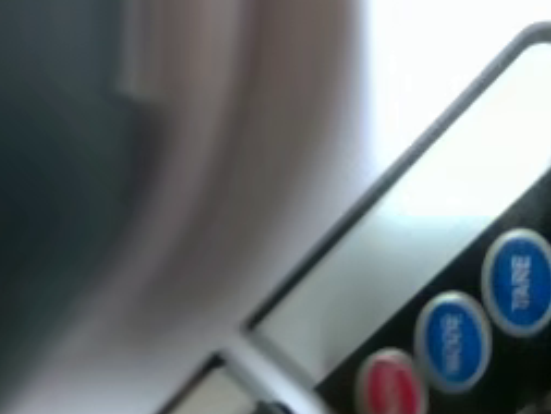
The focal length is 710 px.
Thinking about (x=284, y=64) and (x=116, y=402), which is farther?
(x=116, y=402)

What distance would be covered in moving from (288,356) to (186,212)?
2.8 centimetres

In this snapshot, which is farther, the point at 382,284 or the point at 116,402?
the point at 116,402

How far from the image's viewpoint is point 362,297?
10.9cm

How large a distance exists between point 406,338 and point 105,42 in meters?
0.063

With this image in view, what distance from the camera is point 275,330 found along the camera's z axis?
0.385ft

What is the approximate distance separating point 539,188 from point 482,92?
15mm

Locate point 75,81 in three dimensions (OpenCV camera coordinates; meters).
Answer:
(-0.028, -0.018, 0.110)

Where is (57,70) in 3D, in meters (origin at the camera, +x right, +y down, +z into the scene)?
(-0.030, -0.020, 0.109)

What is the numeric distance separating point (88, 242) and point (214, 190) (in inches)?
0.87

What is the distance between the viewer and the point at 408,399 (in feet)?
0.359

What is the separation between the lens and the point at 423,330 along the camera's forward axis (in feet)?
0.346

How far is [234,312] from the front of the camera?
0.393 ft

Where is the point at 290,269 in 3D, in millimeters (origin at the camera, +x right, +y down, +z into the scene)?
(3, 10, 113)

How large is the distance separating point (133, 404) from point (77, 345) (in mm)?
15

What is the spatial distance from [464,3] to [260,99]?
0.112ft

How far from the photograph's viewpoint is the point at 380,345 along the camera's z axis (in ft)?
0.359

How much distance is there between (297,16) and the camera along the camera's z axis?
4.09 inches

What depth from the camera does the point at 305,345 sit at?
0.115m

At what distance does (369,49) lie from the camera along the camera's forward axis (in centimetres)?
10.0
